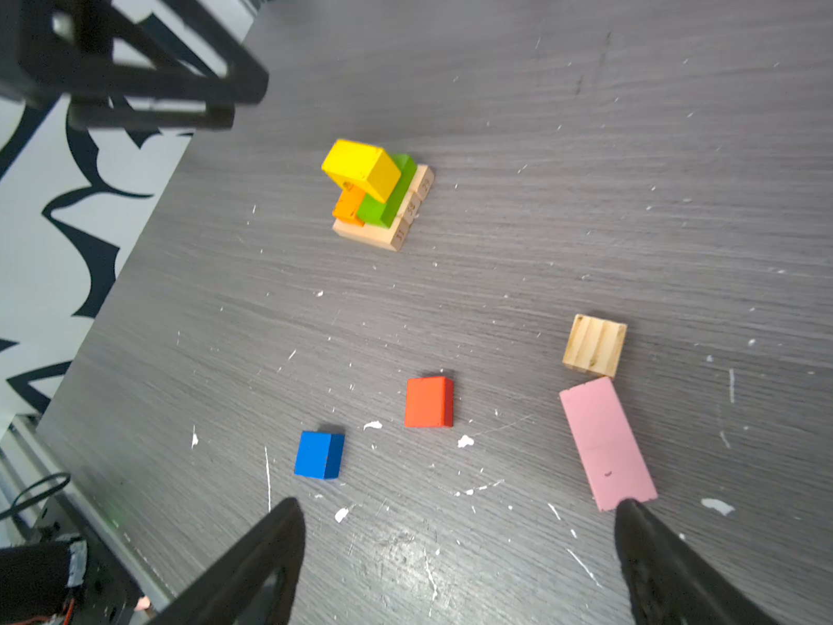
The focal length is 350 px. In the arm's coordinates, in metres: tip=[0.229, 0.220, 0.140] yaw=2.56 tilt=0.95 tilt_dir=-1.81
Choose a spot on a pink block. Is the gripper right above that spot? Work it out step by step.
Pink block: at (607, 440)
Where the gripper would land: (554, 491)
Error right in the picture ≈ 0.033 m
Error up in the picture ≈ 0.024 m
Picture right, in the arm's axes = (cos(yaw), sin(yaw)) = (cos(2.56), sin(2.56)) = (-0.836, 0.549)
Picture up, in the arm's axes = (-sin(yaw), cos(yaw)) = (-0.549, -0.836)
Move = error right · picture right + error up · picture up = 0.033 · (-0.836, 0.549) + 0.024 · (-0.549, -0.836) = (-0.041, -0.002) m
New position = tip + move = (0.229, 0.220) + (-0.041, -0.002) = (0.188, 0.218) m
Distance to move = √((-0.041)² + (-0.002)²) = 0.041 m
Lined up (within 0.02 m)? 0.041 ≥ 0.02, so no
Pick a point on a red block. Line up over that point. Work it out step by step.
Red block: at (429, 402)
Where the gripper would land: (554, 491)
Error right in the picture ≈ -0.073 m
Error up in the picture ≈ 0.051 m
Picture right, in the arm's axes = (cos(yaw), sin(yaw)) = (cos(2.56), sin(2.56)) = (-0.836, 0.549)
Picture up, in the arm's axes = (-sin(yaw), cos(yaw)) = (-0.549, -0.836)
Move = error right · picture right + error up · picture up = -0.073 · (-0.836, 0.549) + 0.051 · (-0.549, -0.836) = (0.033, -0.083) m
New position = tip + move = (0.229, 0.220) + (0.033, -0.083) = (0.262, 0.137) m
Distance to move = √(0.033² + (-0.083)²) = 0.089 m
Lined up before the move (within 0.02 m)? 0.089 ≥ 0.02, so no
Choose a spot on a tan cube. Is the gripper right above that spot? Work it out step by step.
Tan cube: at (595, 346)
Where the gripper would land: (554, 491)
Error right in the picture ≈ 0.035 m
Error up in the picture ≈ 0.072 m
Picture right, in the arm's axes = (cos(yaw), sin(yaw)) = (cos(2.56), sin(2.56)) = (-0.836, 0.549)
Picture up, in the arm's axes = (-sin(yaw), cos(yaw)) = (-0.549, -0.836)
Move = error right · picture right + error up · picture up = 0.035 · (-0.836, 0.549) + 0.072 · (-0.549, -0.836) = (-0.069, -0.041) m
New position = tip + move = (0.229, 0.220) + (-0.069, -0.041) = (0.160, 0.179) m
Distance to move = √((-0.069)² + (-0.041)²) = 0.080 m
Lined up (within 0.02 m)? 0.080 ≥ 0.02, so no
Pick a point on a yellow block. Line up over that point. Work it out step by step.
Yellow block: at (362, 168)
Where the gripper would land: (554, 491)
Error right in the picture ≈ -0.106 m
Error up in the picture ≈ 0.208 m
Picture right, in the arm's axes = (cos(yaw), sin(yaw)) = (cos(2.56), sin(2.56)) = (-0.836, 0.549)
Picture up, in the arm's axes = (-sin(yaw), cos(yaw)) = (-0.549, -0.836)
Move = error right · picture right + error up · picture up = -0.106 · (-0.836, 0.549) + 0.208 · (-0.549, -0.836) = (-0.026, -0.232) m
New position = tip + move = (0.229, 0.220) + (-0.026, -0.232) = (0.203, -0.012) m
Distance to move = √((-0.026)² + (-0.232)²) = 0.233 m
Lined up before the move (within 0.02 m)? 0.233 ≥ 0.02, so no
